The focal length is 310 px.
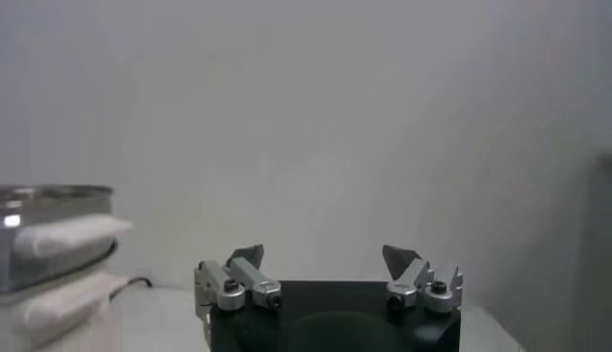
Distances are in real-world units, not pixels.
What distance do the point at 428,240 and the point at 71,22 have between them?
32.50 inches

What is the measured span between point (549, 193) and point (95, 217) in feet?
2.278

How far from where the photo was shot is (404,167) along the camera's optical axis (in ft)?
1.888

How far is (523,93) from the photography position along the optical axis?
55.1cm

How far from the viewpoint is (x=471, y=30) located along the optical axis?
55.1cm

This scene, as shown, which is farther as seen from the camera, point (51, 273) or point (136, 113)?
point (136, 113)

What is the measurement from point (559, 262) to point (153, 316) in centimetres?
72.1

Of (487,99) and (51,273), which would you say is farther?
(487,99)

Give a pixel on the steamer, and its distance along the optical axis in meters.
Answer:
[52, 239], 0.254 meters

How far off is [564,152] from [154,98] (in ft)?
2.524

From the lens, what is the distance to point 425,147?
57.0 cm

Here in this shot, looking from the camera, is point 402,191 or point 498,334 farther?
point 402,191

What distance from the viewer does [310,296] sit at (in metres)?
0.152

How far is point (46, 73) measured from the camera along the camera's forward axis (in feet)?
2.087

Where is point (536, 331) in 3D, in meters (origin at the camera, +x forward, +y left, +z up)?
(0.577, -0.423, -0.286)

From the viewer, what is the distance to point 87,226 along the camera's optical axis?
11.34 inches

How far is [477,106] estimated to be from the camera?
0.559 m

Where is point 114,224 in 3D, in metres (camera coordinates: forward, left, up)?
(0.314, 0.197, -0.047)
